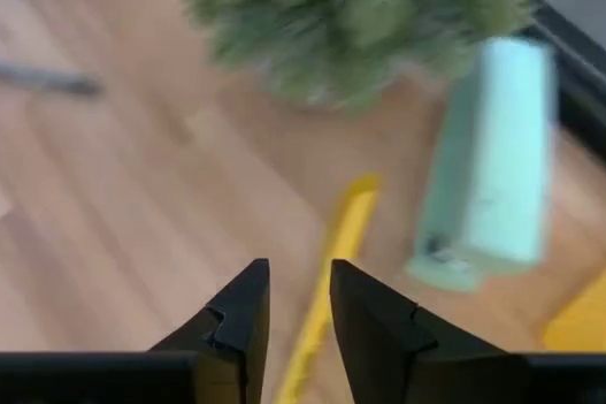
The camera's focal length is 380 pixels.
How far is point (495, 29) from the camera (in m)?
0.13
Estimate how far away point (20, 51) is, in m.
0.21
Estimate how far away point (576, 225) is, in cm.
18.2
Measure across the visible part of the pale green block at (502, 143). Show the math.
Real size ≈ 11.6 cm
Endpoints: (467, 290), (528, 40)
Size in the image = sqrt((528 - 467)^2 + (290 - 40)^2) = 257 px
